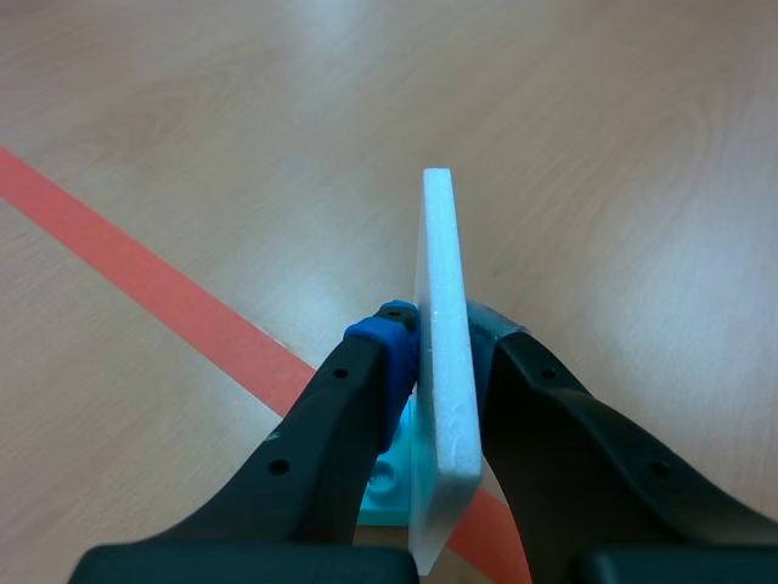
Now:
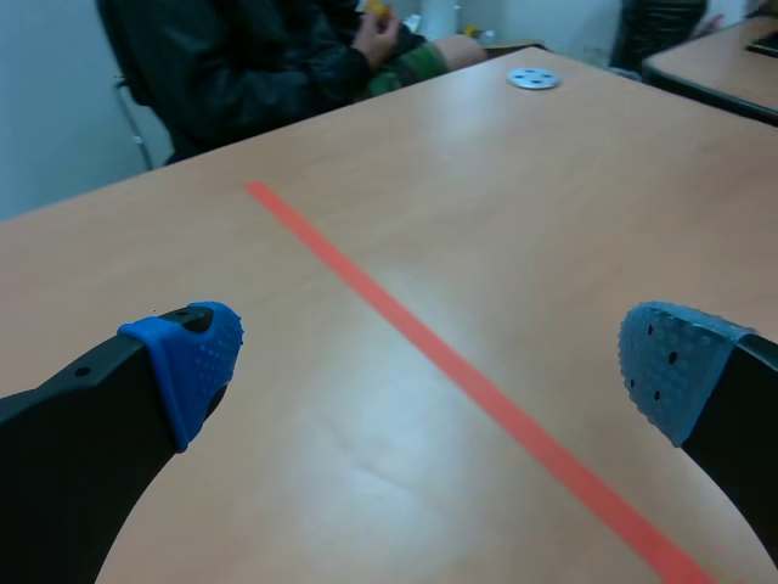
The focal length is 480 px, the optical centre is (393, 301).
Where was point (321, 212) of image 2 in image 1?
out of view
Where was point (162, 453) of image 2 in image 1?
on the gripper
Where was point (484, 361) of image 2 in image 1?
[258, 311]
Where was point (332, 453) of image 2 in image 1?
out of view
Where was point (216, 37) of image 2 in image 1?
out of view
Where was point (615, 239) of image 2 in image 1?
[476, 67]
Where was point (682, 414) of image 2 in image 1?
on the gripper
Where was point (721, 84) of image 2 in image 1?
out of view
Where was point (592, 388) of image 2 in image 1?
hidden
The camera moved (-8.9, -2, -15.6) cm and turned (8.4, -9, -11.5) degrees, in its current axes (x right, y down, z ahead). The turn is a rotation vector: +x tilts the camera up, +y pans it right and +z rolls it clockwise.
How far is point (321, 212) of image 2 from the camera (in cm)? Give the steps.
In image 1: out of view, so can't triangulate
Depth: about 45.4 cm
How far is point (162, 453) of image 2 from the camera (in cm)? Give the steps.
In image 1: it moves with the camera, so can't triangulate
Depth: about 9.0 cm
